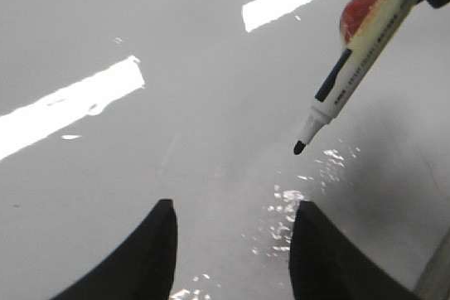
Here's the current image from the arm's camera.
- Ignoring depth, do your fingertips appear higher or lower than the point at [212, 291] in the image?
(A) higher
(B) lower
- A
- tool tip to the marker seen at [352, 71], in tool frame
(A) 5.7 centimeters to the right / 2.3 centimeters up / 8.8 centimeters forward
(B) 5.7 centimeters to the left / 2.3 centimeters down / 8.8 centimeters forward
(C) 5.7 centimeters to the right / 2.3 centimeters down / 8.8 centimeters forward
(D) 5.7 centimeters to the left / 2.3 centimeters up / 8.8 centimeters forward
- A
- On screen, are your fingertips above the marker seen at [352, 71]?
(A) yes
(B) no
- B
